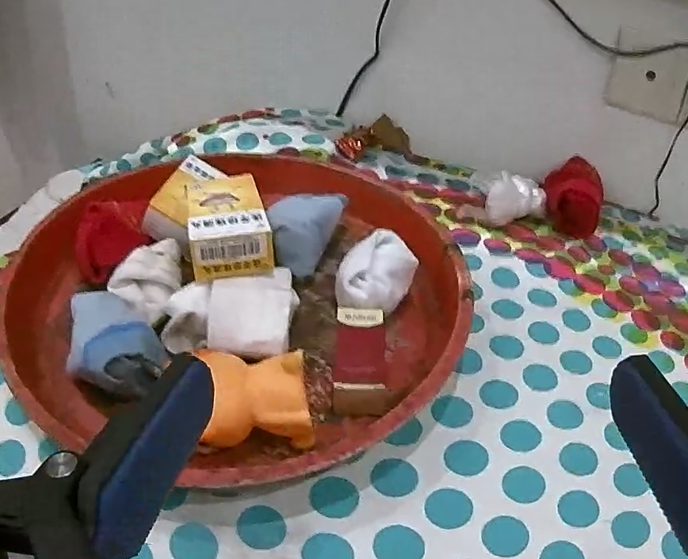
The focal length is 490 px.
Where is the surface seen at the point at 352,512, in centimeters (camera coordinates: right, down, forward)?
(0.1, 11.8, 22.7)

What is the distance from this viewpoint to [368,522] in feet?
0.734

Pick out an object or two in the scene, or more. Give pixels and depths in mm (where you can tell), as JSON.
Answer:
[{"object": "red tray", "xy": [438, 341]}, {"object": "bench", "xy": [494, 539], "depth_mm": 214}]

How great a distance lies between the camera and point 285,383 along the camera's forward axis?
0.771ft

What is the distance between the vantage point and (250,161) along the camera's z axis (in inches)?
17.46

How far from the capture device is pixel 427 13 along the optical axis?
1.519ft

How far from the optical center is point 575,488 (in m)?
0.235

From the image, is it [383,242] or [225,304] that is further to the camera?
[383,242]

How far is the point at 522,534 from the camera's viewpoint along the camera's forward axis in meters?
0.215

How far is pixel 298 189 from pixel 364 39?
0.208 metres

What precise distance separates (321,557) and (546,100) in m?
0.470

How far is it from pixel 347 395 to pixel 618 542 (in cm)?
17.1

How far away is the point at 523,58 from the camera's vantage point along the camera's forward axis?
0.448 meters

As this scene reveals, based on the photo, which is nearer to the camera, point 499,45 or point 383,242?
point 383,242

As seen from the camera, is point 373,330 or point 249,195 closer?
point 373,330

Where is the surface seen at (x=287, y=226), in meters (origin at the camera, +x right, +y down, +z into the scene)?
(-0.040, -0.037, 0.342)

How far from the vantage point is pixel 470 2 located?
436 millimetres

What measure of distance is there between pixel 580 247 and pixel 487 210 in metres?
0.096
